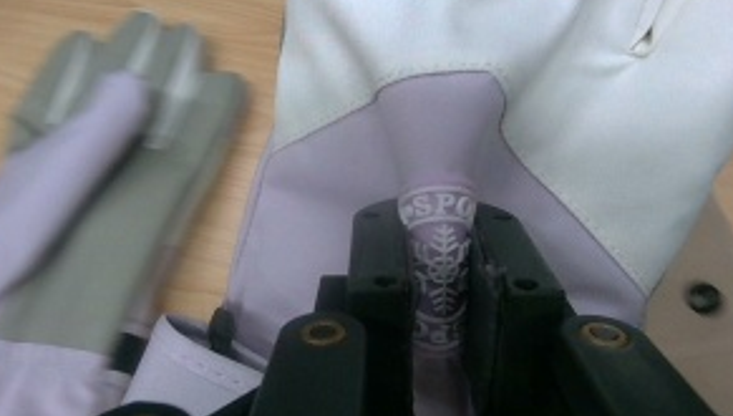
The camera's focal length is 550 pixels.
Tell me the distance from the viewpoint to point (724, 137). Measure in millimetres. Number only.
143
Distance of point (653, 180) from the lens in millimetres? Number only.
142
what is distance of point (217, 215) to the camera
Measure in millimetres. Number only.
270
Give the depth of point (64, 359) relative to the camera. Measure in millimetres. Number only.
212
What is the distance between point (268, 172) and point (303, 157), measured point to point in millimetres? Number only.
14
